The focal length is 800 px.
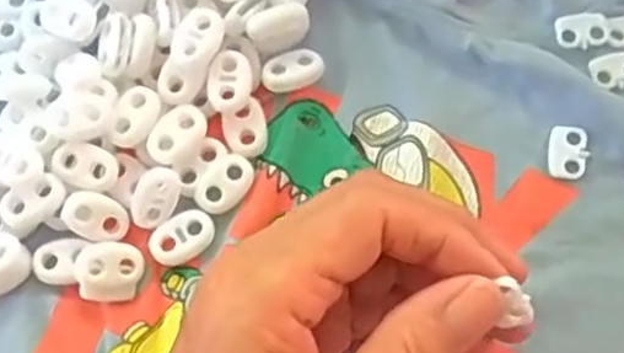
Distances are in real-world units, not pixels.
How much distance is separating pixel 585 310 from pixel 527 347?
0.081 ft

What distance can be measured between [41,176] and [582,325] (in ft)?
0.615

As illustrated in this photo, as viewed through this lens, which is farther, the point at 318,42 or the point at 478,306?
the point at 318,42

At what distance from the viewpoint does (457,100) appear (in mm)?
293

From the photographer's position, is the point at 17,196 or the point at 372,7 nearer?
the point at 17,196

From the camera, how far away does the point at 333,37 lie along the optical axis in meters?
0.295

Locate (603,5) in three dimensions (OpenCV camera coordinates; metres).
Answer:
(0.107, -0.063, 0.298)

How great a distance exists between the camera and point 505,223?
280mm

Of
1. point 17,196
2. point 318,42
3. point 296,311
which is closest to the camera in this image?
point 296,311

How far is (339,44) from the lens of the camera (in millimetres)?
294

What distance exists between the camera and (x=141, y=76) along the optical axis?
0.285 meters

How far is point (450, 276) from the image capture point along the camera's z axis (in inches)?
8.64

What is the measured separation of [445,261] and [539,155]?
87 millimetres

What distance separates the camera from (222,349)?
20.3cm

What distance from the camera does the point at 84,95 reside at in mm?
270

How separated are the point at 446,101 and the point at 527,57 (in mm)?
32

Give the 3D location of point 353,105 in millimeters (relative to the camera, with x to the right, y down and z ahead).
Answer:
(15, -26, 290)

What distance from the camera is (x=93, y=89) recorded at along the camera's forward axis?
0.274 metres

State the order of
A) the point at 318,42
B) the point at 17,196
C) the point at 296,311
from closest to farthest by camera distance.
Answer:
the point at 296,311 < the point at 17,196 < the point at 318,42

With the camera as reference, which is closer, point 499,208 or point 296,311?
point 296,311

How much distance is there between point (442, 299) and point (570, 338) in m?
0.075

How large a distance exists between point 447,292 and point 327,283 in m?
0.034

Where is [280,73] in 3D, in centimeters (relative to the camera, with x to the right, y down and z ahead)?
(-1.1, -3.7, 28.5)
